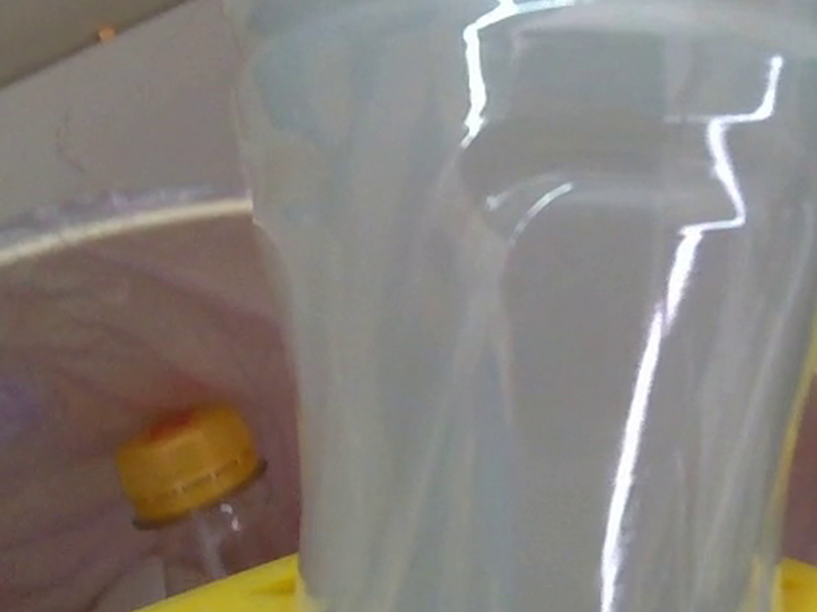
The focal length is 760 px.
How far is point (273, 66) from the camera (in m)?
0.070
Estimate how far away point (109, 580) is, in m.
0.196
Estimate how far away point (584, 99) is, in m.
0.062
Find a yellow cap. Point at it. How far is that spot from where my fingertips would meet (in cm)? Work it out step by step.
Where the fingertips would meet: pixel (529, 582), depth ≈ 9.4 cm
Yellow cap: pixel (196, 456), depth ≈ 17.7 cm
Ahead = object depth − fingertip depth = 17.7 − 9.4 = 8.3 cm
Right of the fingertips ≈ -7.6 cm
Down from the fingertips ≈ 0.2 cm
Distance = √(ahead² + right² + down²) = √(8.3² + (-7.6)² + 0.2²) = 11.3 cm
